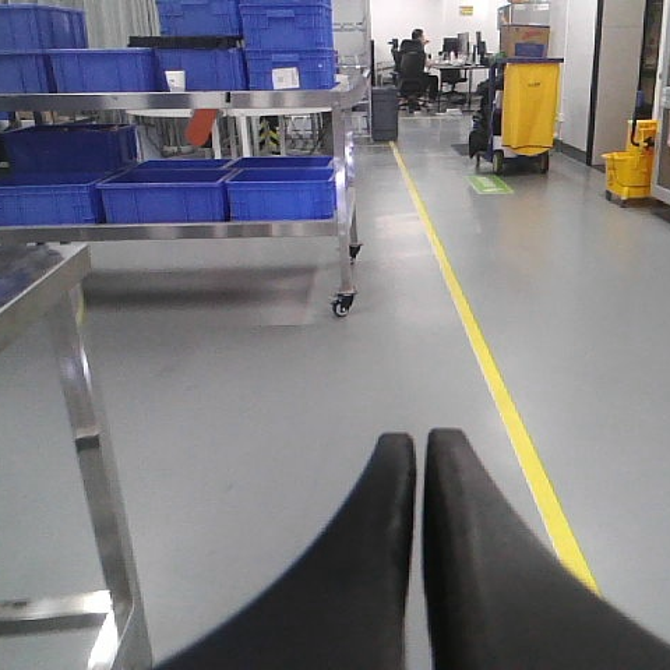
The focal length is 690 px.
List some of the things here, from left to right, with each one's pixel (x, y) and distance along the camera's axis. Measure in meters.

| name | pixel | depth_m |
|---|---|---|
| blue plastic crate | [74, 70] | 2.526 |
| blue plastic crate | [90, 148] | 2.912 |
| blue plastic crate | [145, 196] | 2.633 |
| blue plastic crate | [205, 69] | 2.614 |
| blue plastic crate | [254, 194] | 2.699 |
| blue plastic crate | [268, 70] | 2.641 |

